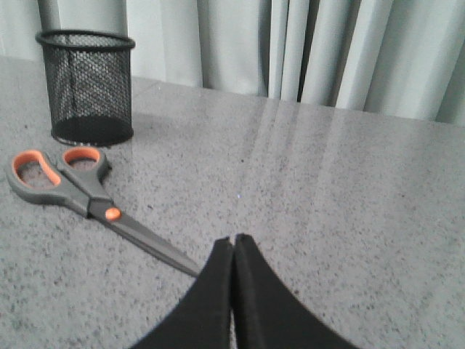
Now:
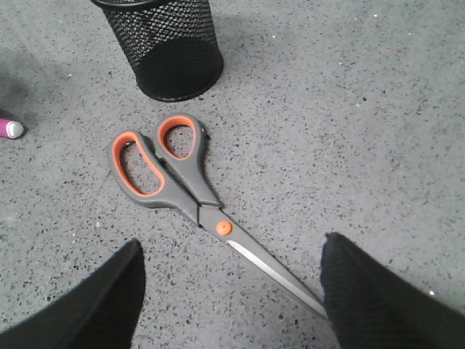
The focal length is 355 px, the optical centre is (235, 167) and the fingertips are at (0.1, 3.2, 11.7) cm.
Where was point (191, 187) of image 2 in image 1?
[86, 188]
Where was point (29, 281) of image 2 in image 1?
out of view
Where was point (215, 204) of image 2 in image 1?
[107, 200]
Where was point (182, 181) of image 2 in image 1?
[78, 183]
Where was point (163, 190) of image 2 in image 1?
[57, 187]
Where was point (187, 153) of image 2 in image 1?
[87, 169]
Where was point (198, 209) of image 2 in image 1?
[90, 201]
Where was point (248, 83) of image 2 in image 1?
[152, 144]
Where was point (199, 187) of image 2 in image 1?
[94, 188]
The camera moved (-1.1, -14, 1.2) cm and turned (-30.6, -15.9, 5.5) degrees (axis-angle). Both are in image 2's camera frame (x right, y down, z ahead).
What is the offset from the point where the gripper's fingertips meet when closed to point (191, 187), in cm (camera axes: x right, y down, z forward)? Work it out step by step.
Same point in image 1: (86, 188)
Lens distortion: small
Without the rotation = (86, 188) rotated by (30.6, 15.9, -5.5) degrees = (178, 1)
Shift in y = 1 - 187 = -186 px
Pixels from centre = 1 - 167 = -166 px
Depth = (focal length · move down - pixels from centre · move ahead) / shift = (355 · (-14) - (-166) · 1.2) / (-186) = (-4970 - (-199.2)) / (-186) = -4770.8 / (-186) = 25.6 cm
Right of the camera = (x - centre x) · depth / focal length = (191 - 235) · 25.6 / 355 = -3.2 cm
Down from the camera = (y - centre y) · depth / focal length = (187 - 167) · 25.6 / 355 = 1.4 cm
Offset = (right, down, depth) - fingertips = (-3.2, 1.4, 25.6) - (0.1, 3.2, 11.7) = (-3.3, -1.8, 13.9) cm
Between the fingers? no
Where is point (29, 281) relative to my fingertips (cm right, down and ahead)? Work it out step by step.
Same point in image 1: out of view, so can't triangulate
Estimated depth ≈ 24.5 cm
Right of the camera = (x - centre x) · depth / focal length = (29 - 235) · 24.5 / 355 = -14.2 cm
Down from the camera = (y - centre y) · depth / focal length = (281 - 167) · 24.5 / 355 = 7.9 cm
Offset = (right, down, depth) - fingertips = (-14.2, 7.9, 24.5) - (0.1, 3.2, 11.7) = (-14.3, 4.7, 12.8) cm
Between the fingers? no
